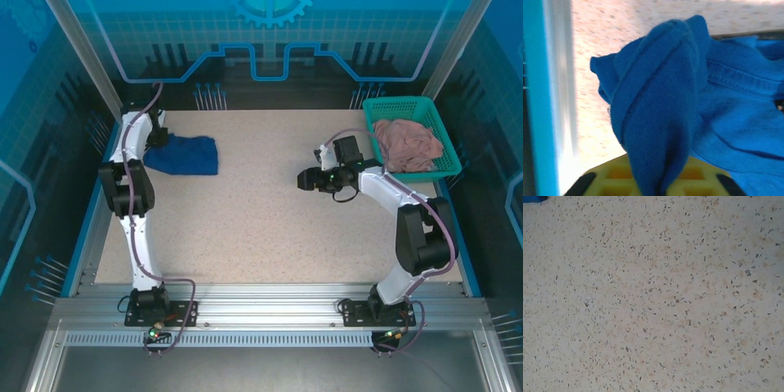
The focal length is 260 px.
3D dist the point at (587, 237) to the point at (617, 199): 5.2 centimetres.
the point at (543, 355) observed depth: 31.4 centimetres.
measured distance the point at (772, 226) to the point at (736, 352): 8.7 centimetres.
